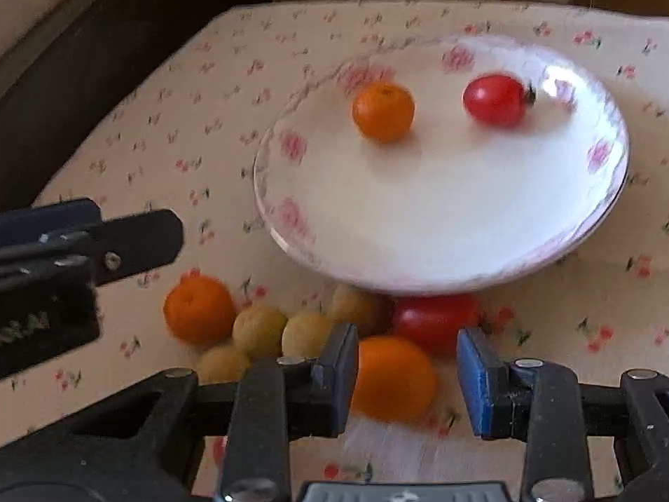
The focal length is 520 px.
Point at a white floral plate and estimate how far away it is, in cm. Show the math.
Location: (455, 212)
Opposite edges: (253, 187), (630, 145)
Apparent span = sqrt((630 - 253)^2 + (187 - 145)^2) = 379 px
True span ≈ 18.0 cm
Depth = focal length * true span / apparent span = 520 * 18.0 / 379 = 24.7 cm
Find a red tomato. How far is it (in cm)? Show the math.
Location: (495, 99)
Opposite edges: (463, 95), (527, 105)
Apparent span = sqrt((527 - 463)^2 + (105 - 95)^2) = 65 px
True span ≈ 3.6 cm
Depth = focal length * true span / apparent span = 520 * 3.6 / 65 = 28.8 cm
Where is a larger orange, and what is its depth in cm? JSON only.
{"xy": [394, 376], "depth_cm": 18.2}
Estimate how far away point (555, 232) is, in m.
0.220
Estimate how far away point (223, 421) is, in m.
0.085
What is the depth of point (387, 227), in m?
0.254
